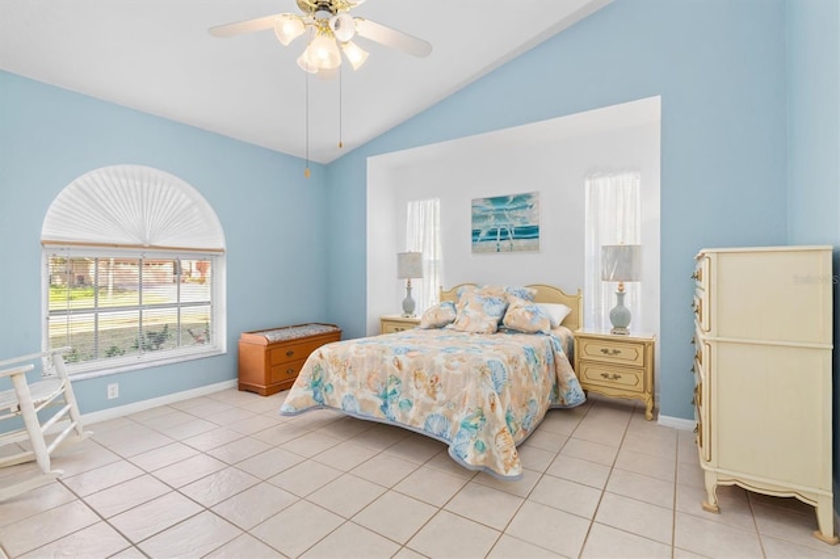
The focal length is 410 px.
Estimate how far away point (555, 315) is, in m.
3.943
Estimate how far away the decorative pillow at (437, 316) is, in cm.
405.9
